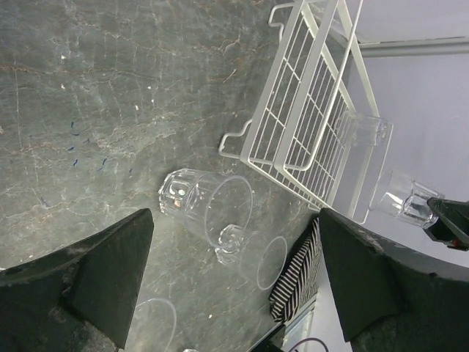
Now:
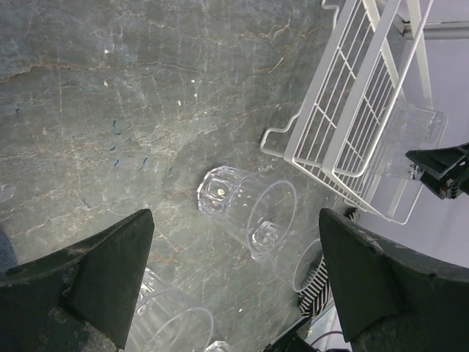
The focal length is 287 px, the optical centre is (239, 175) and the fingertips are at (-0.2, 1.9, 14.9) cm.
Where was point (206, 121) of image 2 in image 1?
[164, 125]
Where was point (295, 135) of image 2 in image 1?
[250, 137]
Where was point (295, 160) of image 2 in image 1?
[251, 160]
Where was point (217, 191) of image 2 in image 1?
[178, 192]
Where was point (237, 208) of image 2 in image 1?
[199, 209]
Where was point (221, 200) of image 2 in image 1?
[181, 199]
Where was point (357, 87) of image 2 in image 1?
[302, 89]
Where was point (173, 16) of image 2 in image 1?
[127, 28]
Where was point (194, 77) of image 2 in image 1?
[150, 84]
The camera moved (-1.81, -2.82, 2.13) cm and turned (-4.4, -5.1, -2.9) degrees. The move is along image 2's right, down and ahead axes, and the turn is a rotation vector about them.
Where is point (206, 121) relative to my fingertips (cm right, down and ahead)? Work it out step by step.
Same point in image 1: (164, 125)
Lens distortion: small
With the camera's turn undone = (164, 125) rotated by (4.4, 5.1, 2.9) degrees = (193, 100)
Shift in y = 100 − 121 = -21 px
Pixels from centre = 100 − 175 = -75 px
Depth = (focal length × move down − pixels from centre × move ahead) / shift = (287 × (-2.82) − (-75) × 2.13) / (-21) = (-809.34 − (-159.75)) / (-21) = -649.59 / (-21) = 30.9 cm
Right of the camera = (x − centre x) × depth / focal length = (206 − 239) × 30.9 / 287 = -3.6 cm
Down from the camera = (y − centre y) × depth / focal length = (121 − 175) × 30.9 / 287 = -5.8 cm
From the fingertips = (right, down, depth) − fingertips = (-3.6, -5.8, 30.9) − (-0.2, 1.9, 14.9) = (-3.4, -7.7, 16.0) cm
Between the fingers? no
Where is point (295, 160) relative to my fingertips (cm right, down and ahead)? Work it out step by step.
Same point in image 1: (251, 160)
Lens distortion: small
With the camera's turn undone = (251, 160) rotated by (4.4, 5.1, 2.9) degrees = (278, 139)
Shift in y = 139 − 160 = -21 px
Pixels from centre = 139 − 175 = -36 px
Depth = (focal length × move down − pixels from centre × move ahead) / shift = (287 × (-2.82) − (-36) × 2.13) / (-21) = (-809.34 − (-76.68)) / (-21) = -732.66 / (-21) = 34.9 cm
Right of the camera = (x − centre x) × depth / focal length = (295 − 239) × 34.9 / 287 = 6.8 cm
Down from the camera = (y − centre y) × depth / focal length = (160 − 175) × 34.9 / 287 = -1.8 cm
From the fingertips = (right, down, depth) − fingertips = (6.8, -1.8, 34.9) − (-0.2, 1.9, 14.9) = (7.0, -3.7, 20.0) cm
Between the fingers? no
